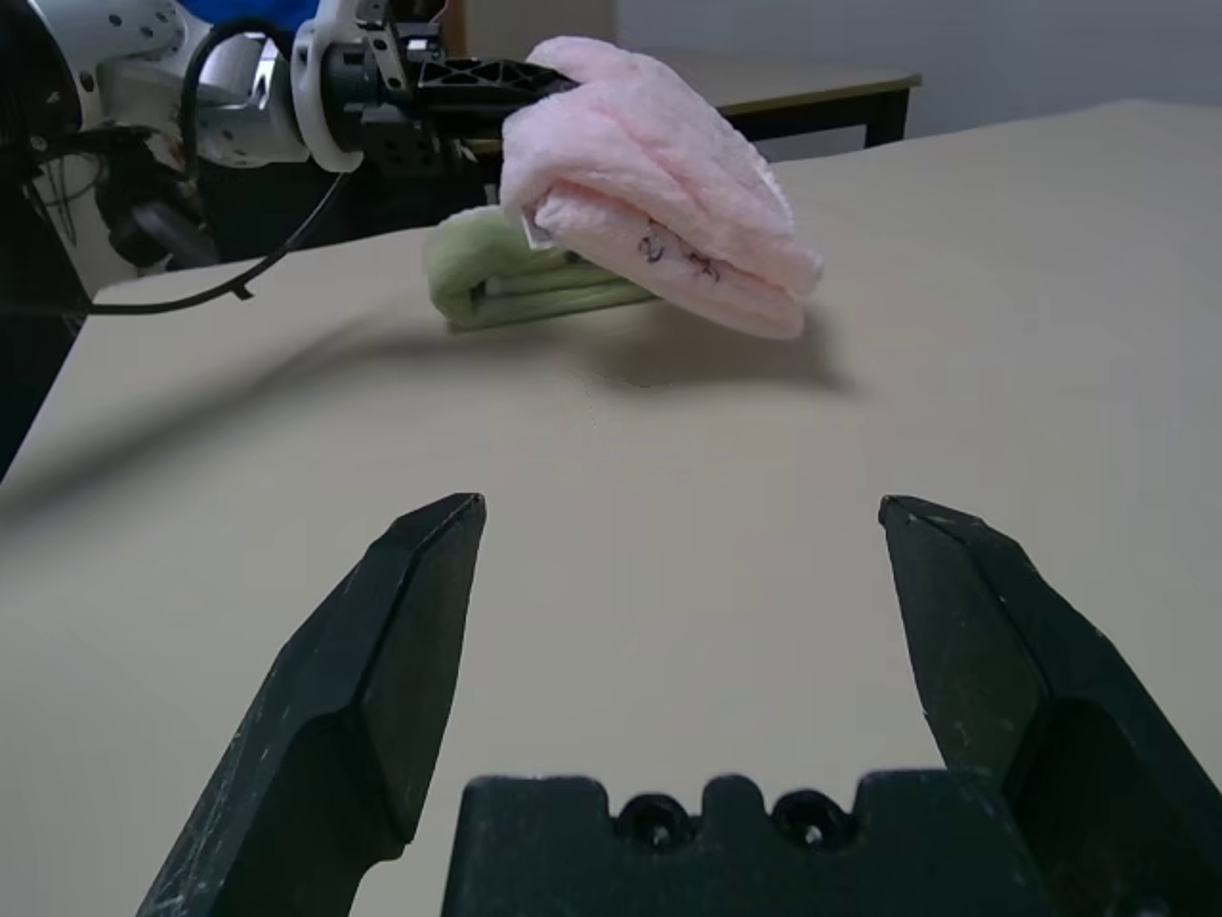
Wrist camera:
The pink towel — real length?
The true length of the pink towel, not its pixel size, is 0.148 m.
